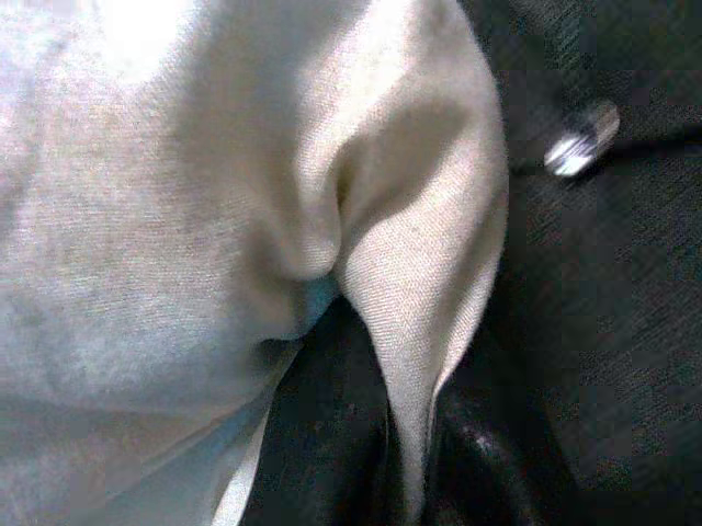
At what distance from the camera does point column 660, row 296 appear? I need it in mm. In camera coordinates, point column 660, row 296 has a depth of 87 millimeters.
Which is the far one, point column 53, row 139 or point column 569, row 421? Looking at point column 53, row 139 and point column 569, row 421, the one further back is point column 569, row 421.
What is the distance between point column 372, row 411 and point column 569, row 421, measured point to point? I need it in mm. In the real scene, point column 372, row 411 and point column 569, row 421 are separated by 66 millimeters, point to point.
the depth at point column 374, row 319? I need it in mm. From where the picture was taken, point column 374, row 319 is about 66 millimeters away.
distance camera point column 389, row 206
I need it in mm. Along the camera's viewing axis, point column 389, row 206 is 65 millimeters out.
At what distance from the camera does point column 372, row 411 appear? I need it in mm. In camera coordinates, point column 372, row 411 has a depth of 61 millimeters.
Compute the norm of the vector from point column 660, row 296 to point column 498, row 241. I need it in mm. The Euclidean distance from point column 660, row 296 to point column 498, row 241 measures 43 millimeters.
